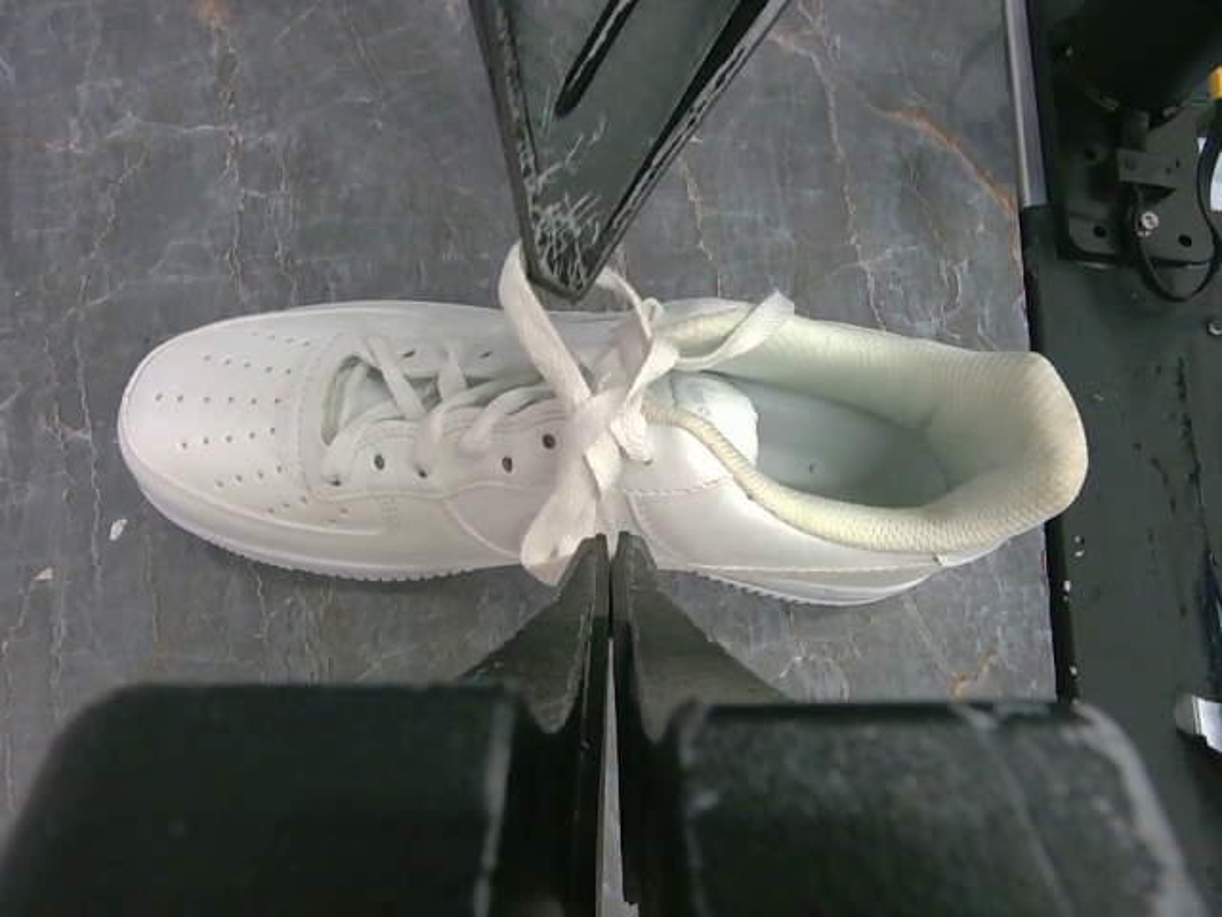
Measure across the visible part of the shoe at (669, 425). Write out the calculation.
True span ≈ 26.9 cm
Opposite edges: (124, 396), (1085, 448)
Span in pixels = √((1085 - 124)² + (448 - 396)²) = 962 px
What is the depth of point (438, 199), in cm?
31.2
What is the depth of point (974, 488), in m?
0.196
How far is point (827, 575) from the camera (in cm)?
22.6
